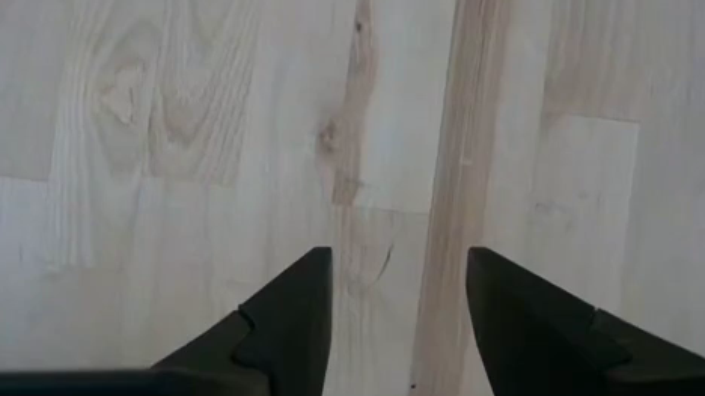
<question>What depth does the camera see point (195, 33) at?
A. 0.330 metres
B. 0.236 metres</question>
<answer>B.</answer>
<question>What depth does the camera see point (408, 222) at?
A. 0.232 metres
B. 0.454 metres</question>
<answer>A.</answer>
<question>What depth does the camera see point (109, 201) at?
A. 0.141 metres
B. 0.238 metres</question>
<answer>B.</answer>
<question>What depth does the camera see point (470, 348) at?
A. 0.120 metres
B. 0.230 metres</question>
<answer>B.</answer>
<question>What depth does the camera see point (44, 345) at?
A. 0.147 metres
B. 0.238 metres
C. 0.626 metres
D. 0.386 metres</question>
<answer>B.</answer>
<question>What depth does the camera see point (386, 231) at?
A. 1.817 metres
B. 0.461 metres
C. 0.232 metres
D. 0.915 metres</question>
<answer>C.</answer>
